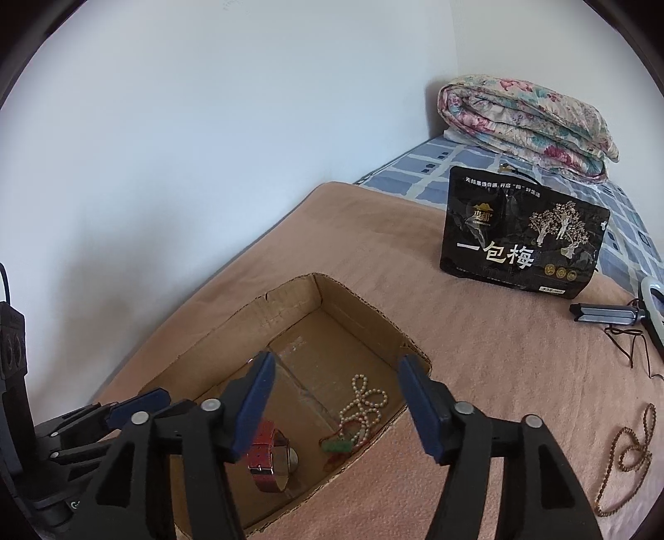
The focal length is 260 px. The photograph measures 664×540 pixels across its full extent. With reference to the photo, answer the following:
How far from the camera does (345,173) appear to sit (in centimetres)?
57.6

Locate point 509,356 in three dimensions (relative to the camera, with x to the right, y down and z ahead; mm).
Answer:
(199, 78, 233)

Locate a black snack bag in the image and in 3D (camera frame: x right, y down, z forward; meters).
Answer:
[523, 245], at (0.240, -0.054, 0.256)

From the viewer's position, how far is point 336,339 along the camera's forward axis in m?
0.277

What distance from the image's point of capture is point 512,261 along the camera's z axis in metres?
0.273

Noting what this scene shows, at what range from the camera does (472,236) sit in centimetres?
28.0

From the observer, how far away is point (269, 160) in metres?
0.402

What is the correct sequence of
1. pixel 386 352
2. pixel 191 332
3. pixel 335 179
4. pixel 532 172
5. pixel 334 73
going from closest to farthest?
pixel 386 352 < pixel 191 332 < pixel 334 73 < pixel 335 179 < pixel 532 172

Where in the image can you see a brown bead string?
[626, 452]

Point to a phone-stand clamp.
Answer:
[606, 317]

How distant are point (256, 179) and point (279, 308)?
0.255m

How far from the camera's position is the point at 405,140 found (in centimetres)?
72.5

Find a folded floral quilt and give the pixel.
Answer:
(527,120)

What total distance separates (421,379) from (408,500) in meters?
0.158

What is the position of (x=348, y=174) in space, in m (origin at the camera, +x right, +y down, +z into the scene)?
(0.035, -0.278, 0.582)

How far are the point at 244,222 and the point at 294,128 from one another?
20.3 cm

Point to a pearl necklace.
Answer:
[367,403]

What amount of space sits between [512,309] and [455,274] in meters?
0.095

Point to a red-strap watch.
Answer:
(269, 457)

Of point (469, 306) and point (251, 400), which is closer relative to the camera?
point (251, 400)

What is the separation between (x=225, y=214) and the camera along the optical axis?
383 mm

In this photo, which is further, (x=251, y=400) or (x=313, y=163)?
(x=313, y=163)

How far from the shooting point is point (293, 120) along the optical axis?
0.395 m
